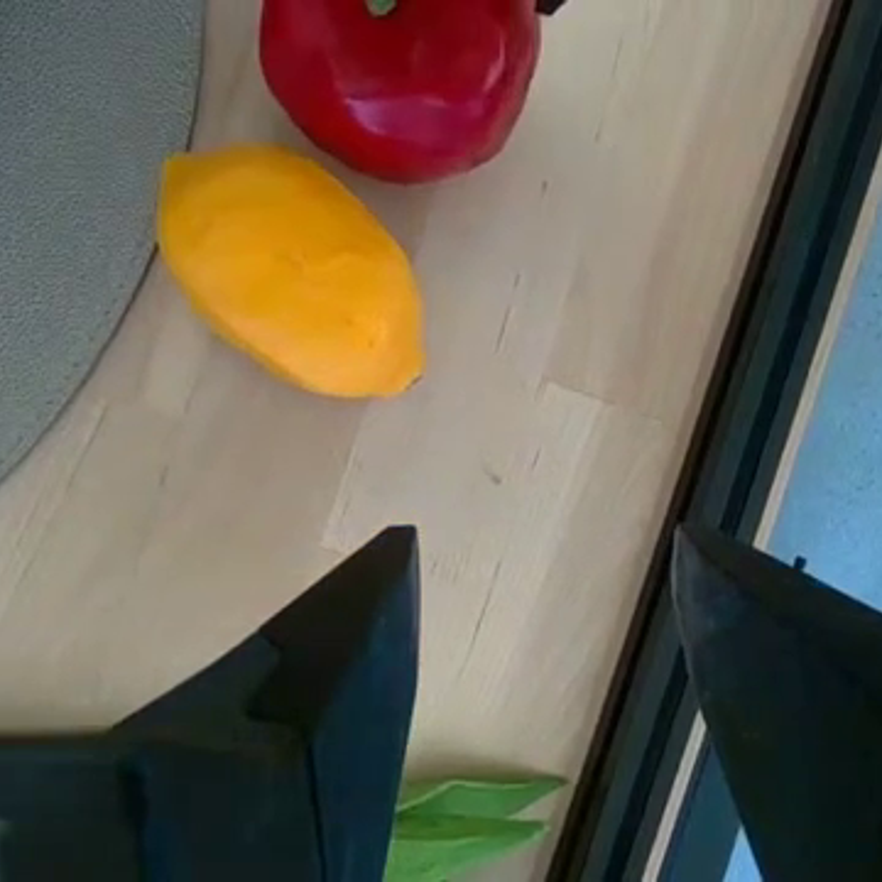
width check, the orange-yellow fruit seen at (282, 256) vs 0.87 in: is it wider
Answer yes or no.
Yes
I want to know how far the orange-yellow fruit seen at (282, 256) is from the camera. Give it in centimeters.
19
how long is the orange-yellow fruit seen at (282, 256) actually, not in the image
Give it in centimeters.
8
